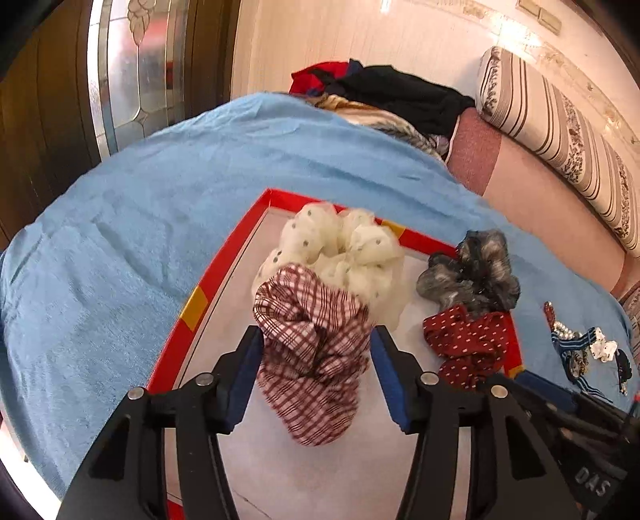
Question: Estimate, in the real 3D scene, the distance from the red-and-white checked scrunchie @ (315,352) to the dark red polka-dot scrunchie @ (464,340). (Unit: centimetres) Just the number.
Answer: 10.5

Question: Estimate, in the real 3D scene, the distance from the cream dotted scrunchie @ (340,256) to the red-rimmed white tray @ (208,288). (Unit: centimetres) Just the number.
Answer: 9.5

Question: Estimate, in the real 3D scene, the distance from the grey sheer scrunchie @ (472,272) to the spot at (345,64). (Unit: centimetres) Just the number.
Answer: 72.8

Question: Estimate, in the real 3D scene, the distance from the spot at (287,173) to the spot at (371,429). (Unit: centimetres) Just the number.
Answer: 30.1

